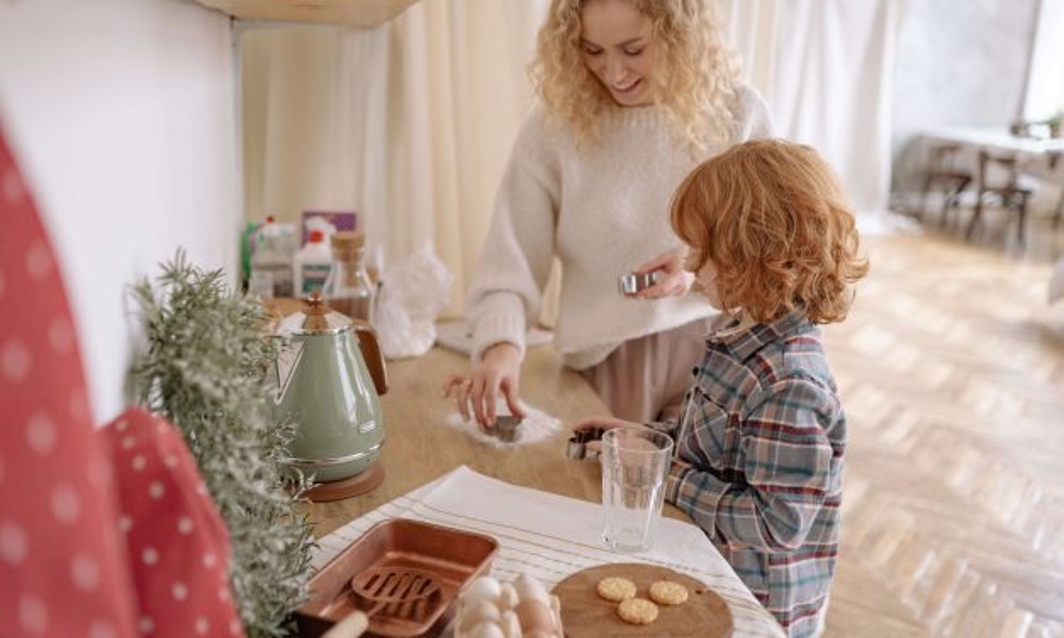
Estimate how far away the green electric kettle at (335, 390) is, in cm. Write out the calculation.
Edges: (320, 297), (341, 480)
True size ≈ 19.7 cm
Size in the image = √((341 - 320)² + (480 - 297)²) = 184 px
Focal length ≈ 960 px
Distance from the camera = focal length · true size / size in the image = 960 · 19.7 / 184 = 102.8 cm
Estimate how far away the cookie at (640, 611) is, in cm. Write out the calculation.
Edges: (616, 610), (659, 612)
True size ≈ 3.6 cm
Size in the image = √((659 - 616)² + (612 - 610)²) = 43 px
Distance from the camera = focal length · true size / size in the image = 960 · 3.6 / 43 = 80.4 cm
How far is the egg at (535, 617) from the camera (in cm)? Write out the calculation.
Edges: (517, 616), (556, 616)
True size ≈ 2.9 cm
Size in the image = 556 - 517 = 39 px
Distance from the camera = focal length · true size / size in the image = 960 · 2.9 / 39 = 71.4 cm
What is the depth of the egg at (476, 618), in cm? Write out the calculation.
Edges: (459, 621), (499, 611)
True size ≈ 3.0 cm
Size in the image = √((499 - 459)² + (621 - 611)²) = 41 px
Distance from the camera = focal length · true size / size in the image = 960 · 3.0 / 41 = 70.2 cm
